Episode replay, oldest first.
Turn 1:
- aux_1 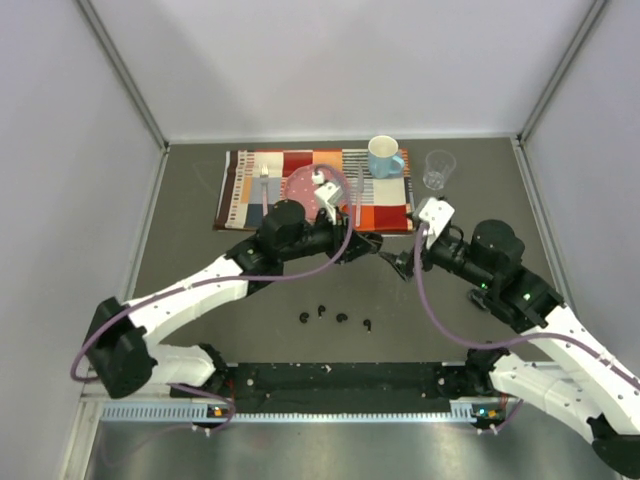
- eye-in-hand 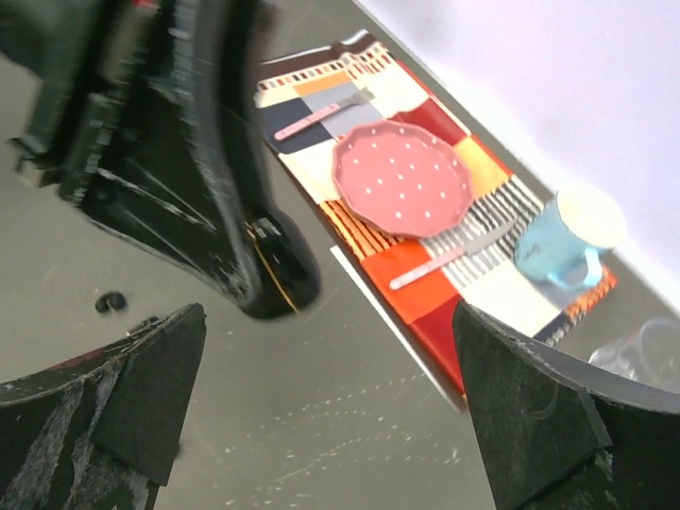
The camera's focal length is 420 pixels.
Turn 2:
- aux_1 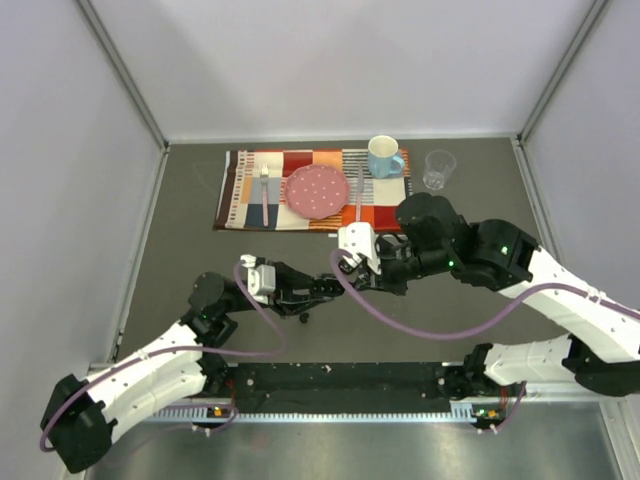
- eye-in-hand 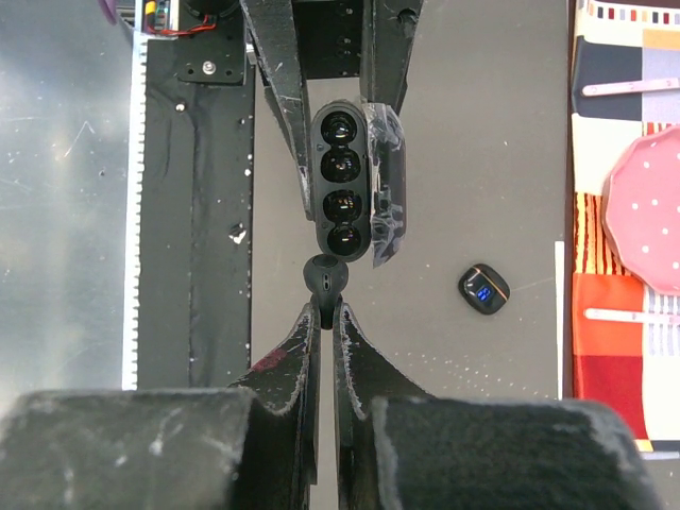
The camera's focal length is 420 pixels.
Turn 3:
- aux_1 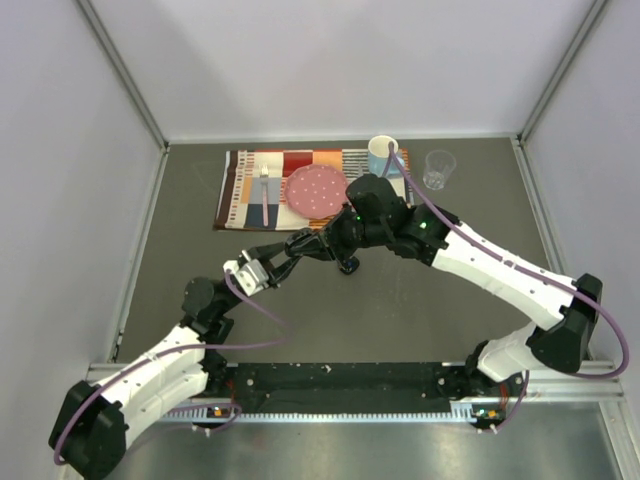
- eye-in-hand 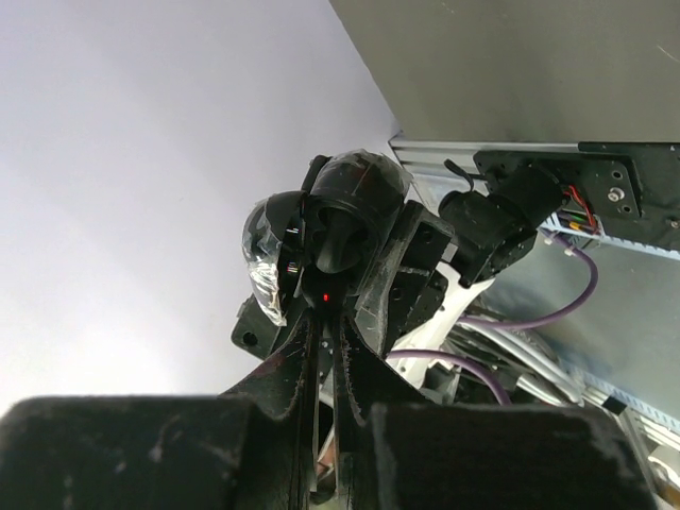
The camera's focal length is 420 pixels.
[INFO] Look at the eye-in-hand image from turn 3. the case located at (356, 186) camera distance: 4.1 in
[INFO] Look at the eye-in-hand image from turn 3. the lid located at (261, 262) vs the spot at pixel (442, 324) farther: the spot at pixel (442, 324)
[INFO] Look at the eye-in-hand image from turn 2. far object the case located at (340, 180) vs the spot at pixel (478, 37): the spot at pixel (478, 37)
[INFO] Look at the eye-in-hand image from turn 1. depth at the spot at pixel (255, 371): 16.3 in
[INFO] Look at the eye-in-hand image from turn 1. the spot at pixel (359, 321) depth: 18.2 in
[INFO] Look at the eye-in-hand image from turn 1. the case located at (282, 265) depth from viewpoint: 6.9 in
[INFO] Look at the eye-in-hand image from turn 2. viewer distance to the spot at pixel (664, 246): 18.6 in
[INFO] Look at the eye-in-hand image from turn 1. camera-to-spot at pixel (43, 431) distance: 2.6 in
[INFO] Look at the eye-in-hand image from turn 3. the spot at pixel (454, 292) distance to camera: 16.6 in
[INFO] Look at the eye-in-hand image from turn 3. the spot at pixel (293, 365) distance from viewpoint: 3.6 in
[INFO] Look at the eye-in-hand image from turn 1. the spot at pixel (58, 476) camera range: 2.8 in
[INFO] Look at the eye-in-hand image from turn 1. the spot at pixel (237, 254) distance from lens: 6.6 in
